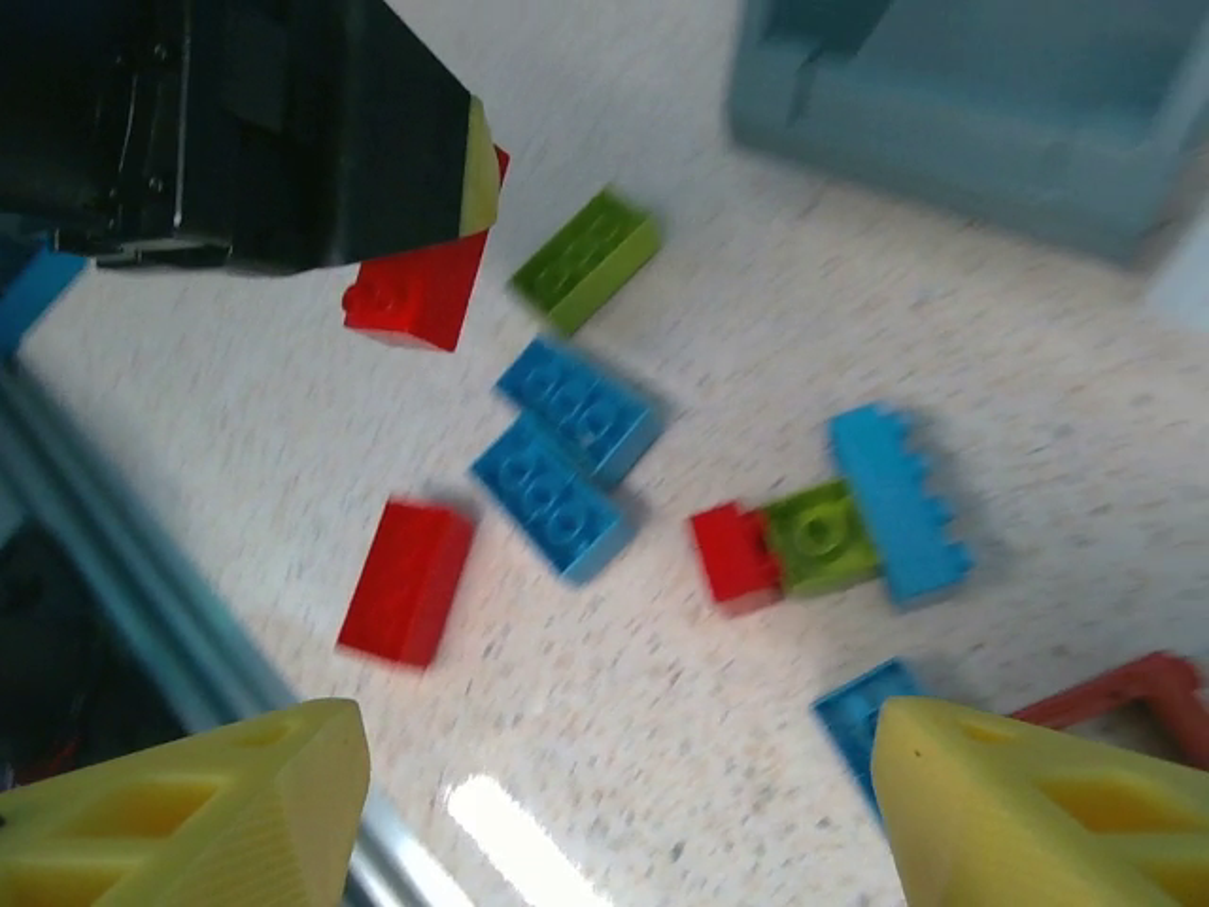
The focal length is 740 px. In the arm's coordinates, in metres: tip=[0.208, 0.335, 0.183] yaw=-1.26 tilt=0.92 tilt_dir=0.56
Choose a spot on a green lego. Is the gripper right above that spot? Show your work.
Green lego: at (820, 543)
Spot straight below the gripper: (778, 769)
Error right in the picture ≈ 0.023 m
Error up in the picture ≈ 0.068 m
Picture right, in the arm's axes = (cos(yaw), sin(yaw)) = (cos(-1.26), sin(-1.26)) = (0.306, -0.952)
Picture up, in the arm's axes = (-sin(yaw), cos(yaw)) = (0.952, 0.306)
Move = error right × picture right + error up × picture up = 0.023 × (0.306, -0.952) + 0.068 × (0.952, 0.306) = (0.072, -0.001) m
Goal = tip + move = (0.208, 0.335) + (0.072, -0.001) = (0.280, 0.334) m
Length of the move = √(0.072² + (-0.001)²) = 0.072 m
Lined up (within 0.02 m)? 0.072 ≥ 0.02, so no
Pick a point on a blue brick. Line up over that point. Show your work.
Blue brick: at (607, 426)
Spot straight below the gripper: (778, 769)
Error right in the picture ≈ -0.049 m
Error up in the picture ≈ 0.121 m
Picture right, in the arm's axes = (cos(yaw), sin(yaw)) = (cos(-1.26), sin(-1.26)) = (0.306, -0.952)
Picture up, in the arm's axes = (-sin(yaw), cos(yaw)) = (0.952, 0.306)
Move = error right × picture right + error up × picture up = -0.049 × (0.306, -0.952) + 0.121 × (0.952, 0.306) = (0.100, 0.084) m
Goal = tip + move = (0.208, 0.335) + (0.100, 0.084) = (0.308, 0.419) m
Length of the move = √(0.100² + 0.084²) = 0.131 m
Already lined up (within 0.02 m)? 0.131 ≥ 0.02, so no
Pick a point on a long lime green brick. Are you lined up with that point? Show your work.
Long lime green brick: at (590, 259)
Spot straight below the gripper: (778, 769)
Error right in the picture ≈ -0.058 m
Error up in the picture ≈ 0.202 m
Picture right, in the arm's axes = (cos(yaw), sin(yaw)) = (cos(-1.26), sin(-1.26)) = (0.306, -0.952)
Picture up, in the arm's axes = (-sin(yaw), cos(yaw)) = (0.952, 0.306)
Move = error right × picture right + error up × picture up = -0.058 × (0.306, -0.952) + 0.202 × (0.952, 0.306) = (0.175, 0.117) m
Goal = tip + move = (0.208, 0.335) + (0.175, 0.117) = (0.383, 0.452) m
Length of the move = √(0.175² + 0.117²) = 0.211 m
Lined up (within 0.02 m)? 0.211 ≥ 0.02, so no
